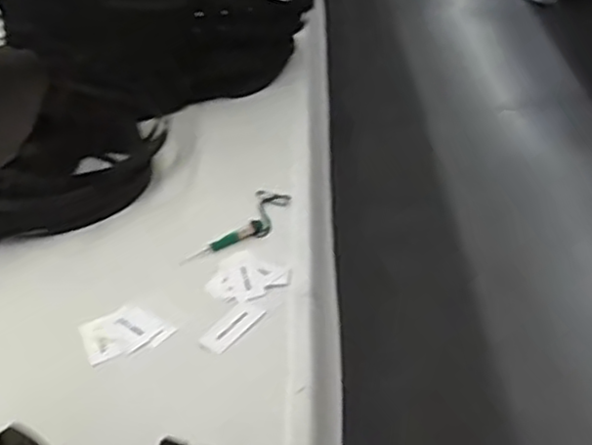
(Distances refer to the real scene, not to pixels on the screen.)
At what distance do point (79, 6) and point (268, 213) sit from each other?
1.581 ft

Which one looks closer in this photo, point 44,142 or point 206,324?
point 206,324

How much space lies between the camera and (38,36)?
51.50 inches

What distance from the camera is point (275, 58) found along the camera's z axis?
57.92 inches

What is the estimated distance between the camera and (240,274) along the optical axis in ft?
3.05

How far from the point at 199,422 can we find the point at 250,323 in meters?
0.14

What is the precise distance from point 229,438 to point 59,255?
631 millimetres

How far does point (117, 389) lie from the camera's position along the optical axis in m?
0.83

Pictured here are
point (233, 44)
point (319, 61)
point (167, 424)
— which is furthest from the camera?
point (319, 61)

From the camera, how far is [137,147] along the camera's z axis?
1226 mm

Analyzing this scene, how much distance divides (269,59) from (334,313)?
68.2 cm

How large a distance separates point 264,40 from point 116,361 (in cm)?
82.6

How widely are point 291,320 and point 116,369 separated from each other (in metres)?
0.22

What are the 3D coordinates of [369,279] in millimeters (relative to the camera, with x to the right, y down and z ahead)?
(317, 245, 2771)

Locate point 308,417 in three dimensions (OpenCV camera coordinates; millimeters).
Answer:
(15, 223, 744)

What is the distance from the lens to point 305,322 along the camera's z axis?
0.84 meters

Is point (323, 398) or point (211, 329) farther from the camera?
point (211, 329)

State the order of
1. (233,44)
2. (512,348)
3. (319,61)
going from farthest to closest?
(512,348)
(319,61)
(233,44)

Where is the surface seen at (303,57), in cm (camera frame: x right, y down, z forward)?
(2.4, -36.6, 152.4)

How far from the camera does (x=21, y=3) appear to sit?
1.29 meters

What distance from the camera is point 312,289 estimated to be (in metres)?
0.91

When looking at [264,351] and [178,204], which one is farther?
[178,204]

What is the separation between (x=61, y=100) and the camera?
51.14 inches
